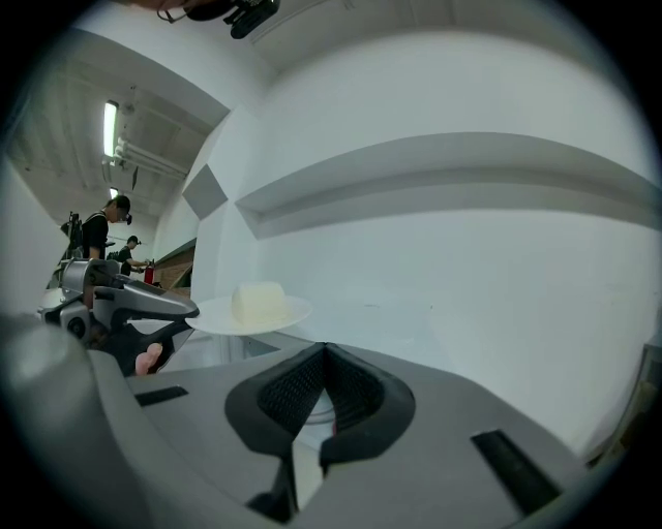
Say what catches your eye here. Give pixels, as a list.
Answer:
- plate (213, 315)

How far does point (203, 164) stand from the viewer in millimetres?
541

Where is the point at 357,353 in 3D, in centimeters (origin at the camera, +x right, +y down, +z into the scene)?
(1.7, 5.7, 9.1)

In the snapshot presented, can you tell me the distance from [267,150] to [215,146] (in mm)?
269

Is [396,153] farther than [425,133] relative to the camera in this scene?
Yes

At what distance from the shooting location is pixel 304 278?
58.9 centimetres

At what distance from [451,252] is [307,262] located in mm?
481

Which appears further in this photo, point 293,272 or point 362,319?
point 293,272

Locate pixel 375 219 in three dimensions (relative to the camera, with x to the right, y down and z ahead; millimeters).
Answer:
(148, -148, 495)

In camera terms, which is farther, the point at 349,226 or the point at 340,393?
the point at 349,226

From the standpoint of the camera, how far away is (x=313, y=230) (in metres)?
0.602

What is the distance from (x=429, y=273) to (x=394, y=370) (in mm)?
413

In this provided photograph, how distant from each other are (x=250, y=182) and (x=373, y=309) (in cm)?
71.3

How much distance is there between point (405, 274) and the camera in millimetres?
429

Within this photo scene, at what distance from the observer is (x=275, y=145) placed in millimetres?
568

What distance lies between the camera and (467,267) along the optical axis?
1.156ft

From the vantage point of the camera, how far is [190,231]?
41.55 inches

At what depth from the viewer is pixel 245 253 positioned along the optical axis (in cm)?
70.4
